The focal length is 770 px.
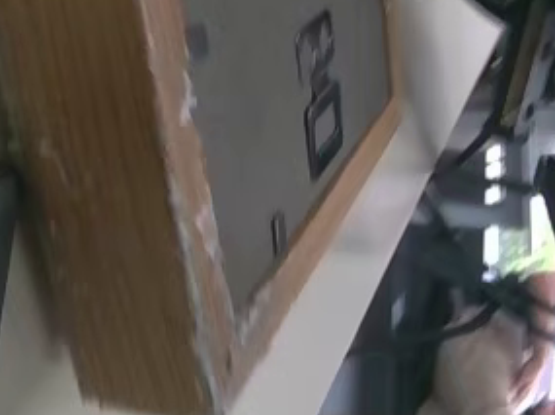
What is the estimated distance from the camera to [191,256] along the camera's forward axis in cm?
9.1

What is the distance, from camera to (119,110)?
8.5 centimetres

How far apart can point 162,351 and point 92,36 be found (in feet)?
0.133

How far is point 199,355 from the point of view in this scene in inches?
3.77

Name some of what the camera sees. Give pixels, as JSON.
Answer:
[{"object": "seated person", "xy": [448, 410]}]

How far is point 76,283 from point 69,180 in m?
0.015

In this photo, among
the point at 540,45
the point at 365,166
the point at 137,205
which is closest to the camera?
the point at 137,205

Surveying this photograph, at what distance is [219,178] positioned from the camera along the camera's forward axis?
0.326ft

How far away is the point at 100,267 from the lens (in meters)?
0.096

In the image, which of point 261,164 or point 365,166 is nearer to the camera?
point 261,164

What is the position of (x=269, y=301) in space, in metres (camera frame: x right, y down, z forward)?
(-0.001, 0.014, 0.119)

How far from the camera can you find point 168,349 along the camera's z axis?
97 millimetres

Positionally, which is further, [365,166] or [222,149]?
[365,166]

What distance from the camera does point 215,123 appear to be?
0.322 feet

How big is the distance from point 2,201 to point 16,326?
0.091 ft

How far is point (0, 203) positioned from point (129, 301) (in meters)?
0.021

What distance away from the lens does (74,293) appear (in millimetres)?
100

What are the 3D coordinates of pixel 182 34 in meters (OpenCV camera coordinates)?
(-0.011, -0.020, 0.088)
